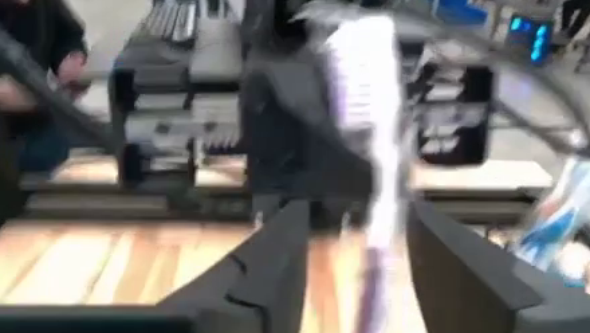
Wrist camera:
How far are pixel 275,320 and pixel 183,34 from each other in cm? 103.0
How far are pixel 164,144 and pixel 24,86 from each other in cm? 35.3
How far are pixel 260,251 and pixel 341,253 from each other in cm? 45.7
Is it pixel 183,34 or pixel 341,253 that's farther from the camera? pixel 183,34
Next: depth of pixel 550,239 minus depth of pixel 164,144. I need it in cm. 19.0
What's nearer the camera in this picture, pixel 275,320 or pixel 24,86? pixel 275,320
Is pixel 260,251 at less than 20 centimeters from the camera? yes
